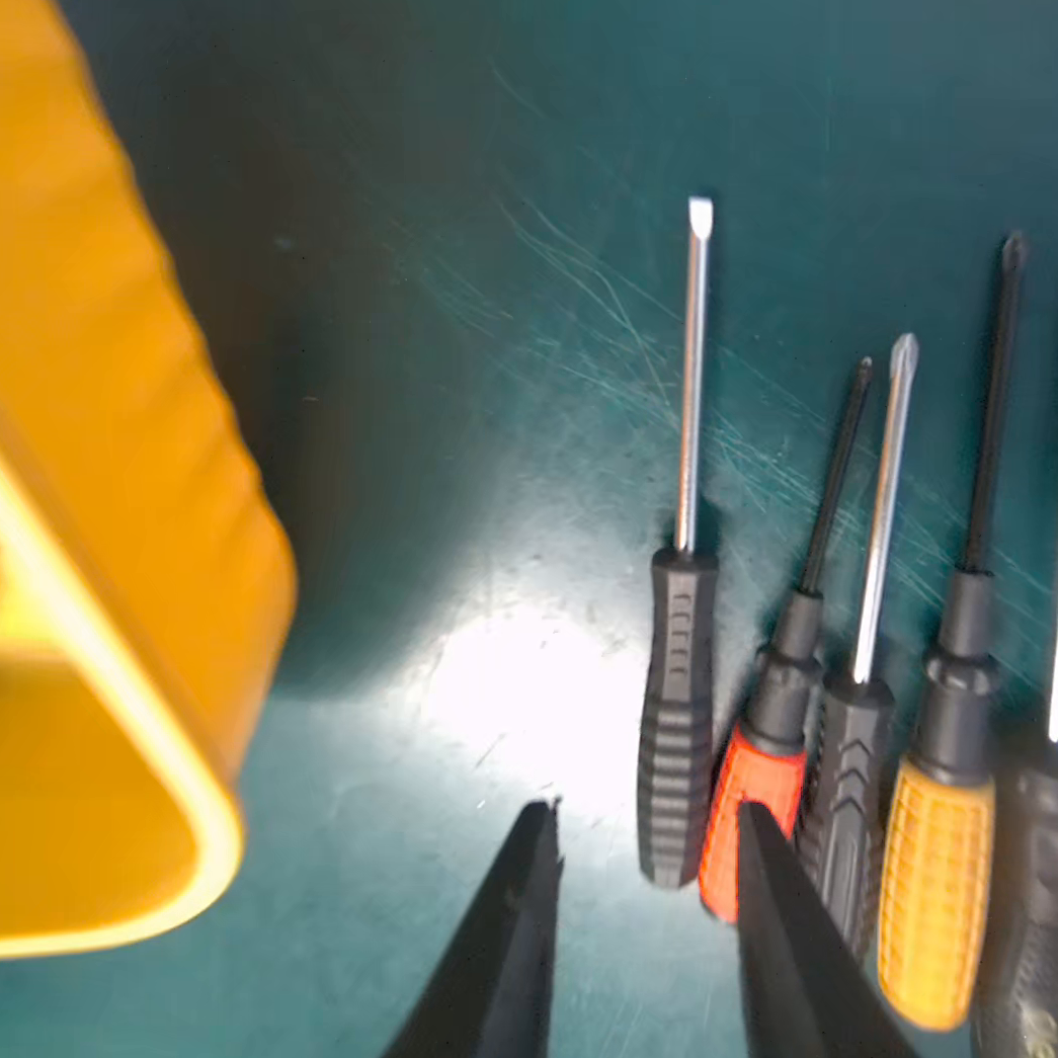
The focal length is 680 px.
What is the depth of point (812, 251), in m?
0.144
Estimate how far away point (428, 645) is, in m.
0.173
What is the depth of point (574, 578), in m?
0.164
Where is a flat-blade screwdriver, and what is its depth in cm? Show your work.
Pixel: (674, 741)
Edge pixels: (670, 888), (694, 198)
Apparent span = √((694 − 670)² + (888 − 198)²) = 690 px
Real span ≈ 14.6 cm
Depth = focal length × real span / apparent span = 680 × 14.6 / 690 = 14.4 cm
